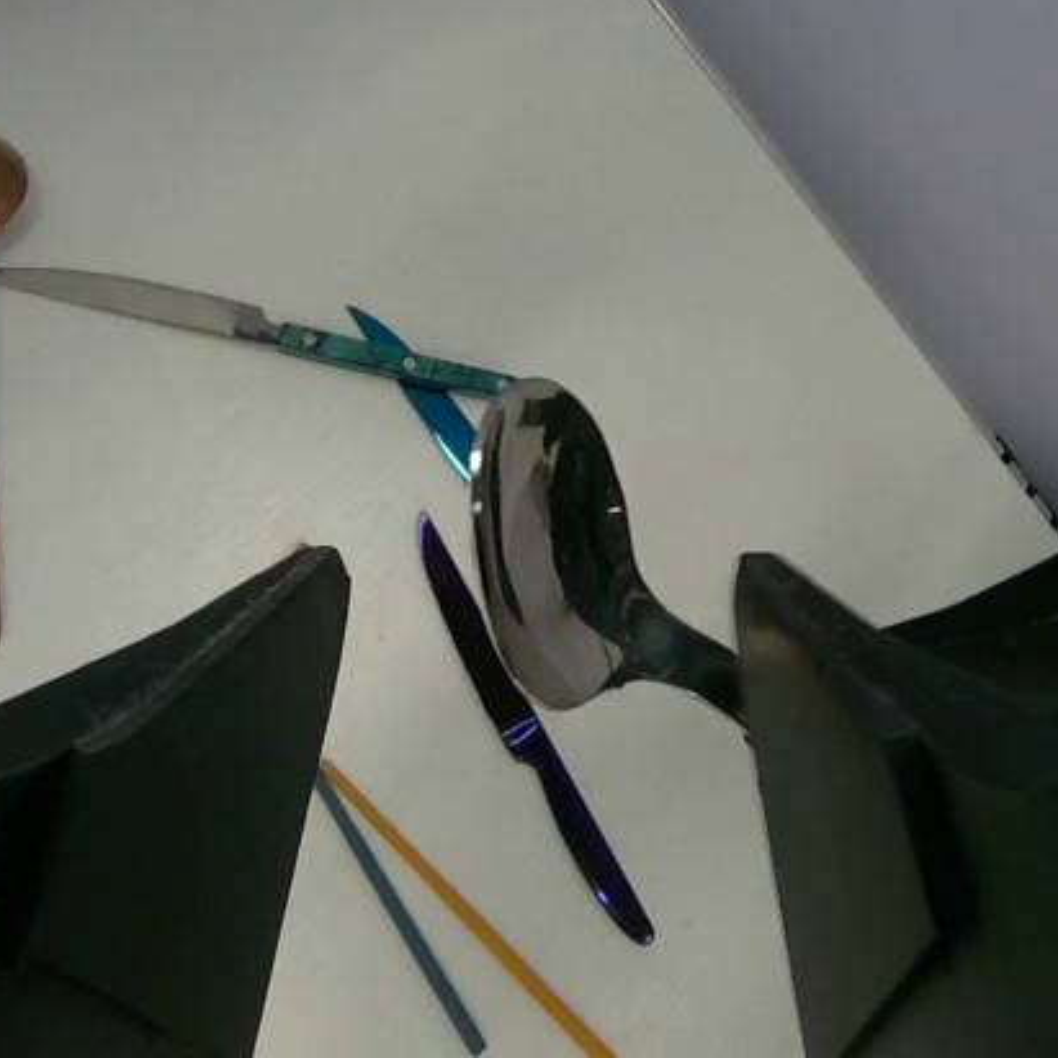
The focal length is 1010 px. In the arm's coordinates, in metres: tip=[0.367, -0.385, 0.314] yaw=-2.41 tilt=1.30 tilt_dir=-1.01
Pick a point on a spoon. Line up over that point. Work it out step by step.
Spoon: pixel (580, 626)
Spot straight below the gripper: (523, 576)
Gap right in the picture ≈ 0.012 m
Gap up in the picture ≈ -0.006 m
Picture right, in the arm's axes = (cos(yaw), sin(yaw)) = (cos(-2.41), sin(-2.41)) = (-0.744, -0.668)
Picture up, in the arm's axes = (-sin(yaw), cos(yaw)) = (0.668, -0.744)
Move = gap right × picture right + gap up × picture up = 0.012 × (-0.744, -0.668) + (-0.006) × (0.668, -0.744) = (-0.013, -0.004) m
Target = tip + move = (0.367, -0.385) + (-0.013, -0.004) = (0.354, -0.389) m
Distance to move = √((-0.013)² + (-0.004)²) = 0.014 m
Lined up to begin with (within 0.02 m)? 0.014 < 0.02, so yes
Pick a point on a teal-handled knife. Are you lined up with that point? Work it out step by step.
Teal-handled knife: pixel (148, 299)
Spot straight below the gripper: (523, 576)
Gap right in the picture ≈ -0.038 m
Gap up in the picture ≈ 0.171 m
Picture right, in the arm's axes = (cos(yaw), sin(yaw)) = (cos(-2.41), sin(-2.41)) = (-0.744, -0.668)
Picture up, in the arm's axes = (-sin(yaw), cos(yaw)) = (0.668, -0.744)
Move = gap right × picture right + gap up × picture up = -0.038 × (-0.744, -0.668) + 0.171 × (0.668, -0.744) = (0.143, -0.102) m
Target = tip + move = (0.367, -0.385) + (0.143, -0.102) = (0.510, -0.487) m
Distance to move = √(0.143² + (-0.102)²) = 0.176 m
Lined up (within 0.02 m)? 0.176 ≥ 0.02, so no
